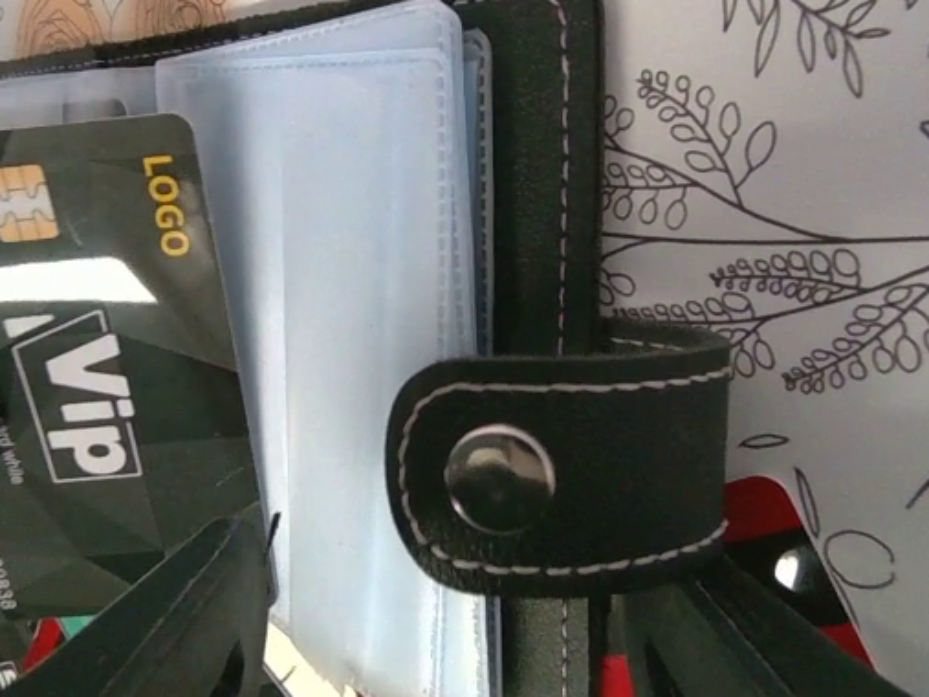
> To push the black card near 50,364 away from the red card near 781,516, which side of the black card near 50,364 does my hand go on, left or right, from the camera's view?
right
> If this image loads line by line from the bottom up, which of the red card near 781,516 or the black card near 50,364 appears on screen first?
the red card
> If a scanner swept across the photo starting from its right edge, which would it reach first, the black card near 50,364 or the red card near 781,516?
the red card
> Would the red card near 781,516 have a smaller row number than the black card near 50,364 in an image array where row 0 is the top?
no
